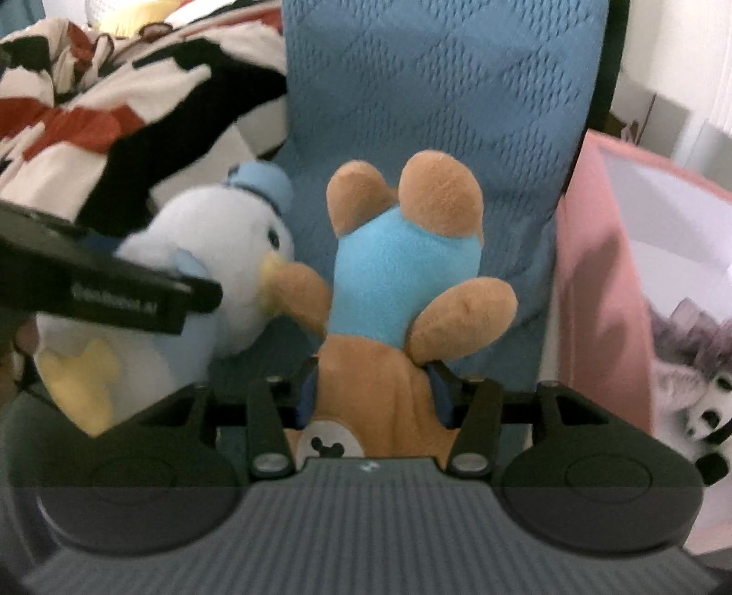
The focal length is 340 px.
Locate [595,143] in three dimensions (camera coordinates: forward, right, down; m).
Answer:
(0.273, 0.231, -0.141)

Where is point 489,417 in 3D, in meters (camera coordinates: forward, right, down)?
(0.073, 0.028, 0.032)

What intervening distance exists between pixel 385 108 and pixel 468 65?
116 millimetres

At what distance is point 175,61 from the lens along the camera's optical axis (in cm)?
32.7

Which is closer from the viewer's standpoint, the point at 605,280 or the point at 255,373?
the point at 605,280

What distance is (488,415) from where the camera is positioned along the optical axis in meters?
0.074

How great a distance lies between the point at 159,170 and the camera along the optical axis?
0.291 metres

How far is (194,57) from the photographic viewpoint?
334 millimetres

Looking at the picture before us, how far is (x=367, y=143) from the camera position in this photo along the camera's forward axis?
1.348 feet

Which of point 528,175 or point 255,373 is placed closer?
point 255,373

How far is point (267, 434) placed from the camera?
6.6 cm

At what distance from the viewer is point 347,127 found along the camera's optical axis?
16.01 inches

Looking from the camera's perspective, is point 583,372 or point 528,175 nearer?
point 583,372

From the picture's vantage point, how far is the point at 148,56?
1.226 feet

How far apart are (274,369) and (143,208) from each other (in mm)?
207

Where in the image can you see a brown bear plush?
(398, 293)

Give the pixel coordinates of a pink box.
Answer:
[609, 283]

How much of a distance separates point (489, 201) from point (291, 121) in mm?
286

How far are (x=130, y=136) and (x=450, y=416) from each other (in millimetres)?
371
